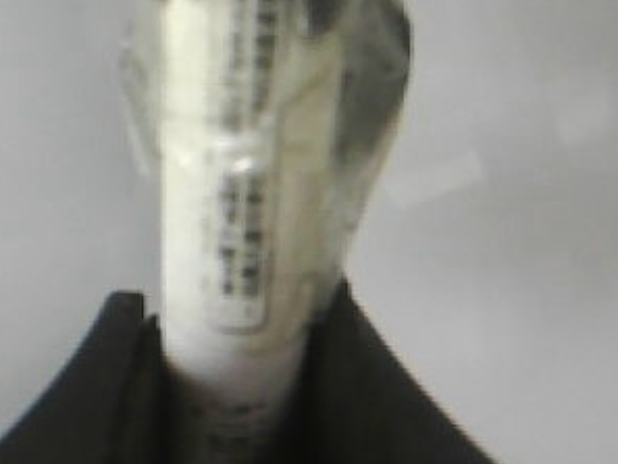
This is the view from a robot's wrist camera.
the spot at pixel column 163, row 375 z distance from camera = 10.2 centimeters
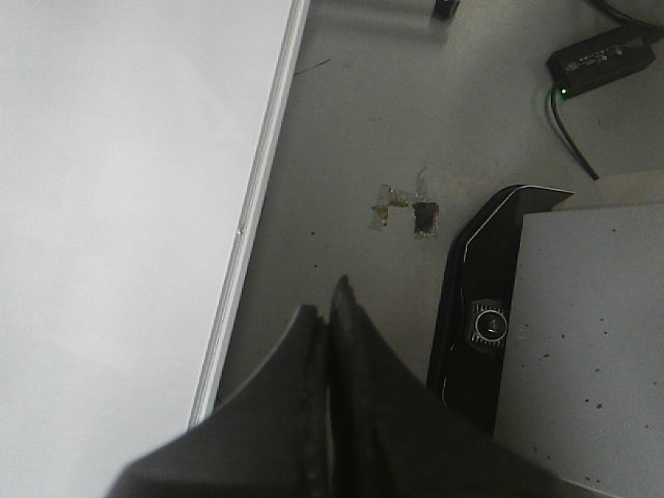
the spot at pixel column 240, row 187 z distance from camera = 37.4 centimeters
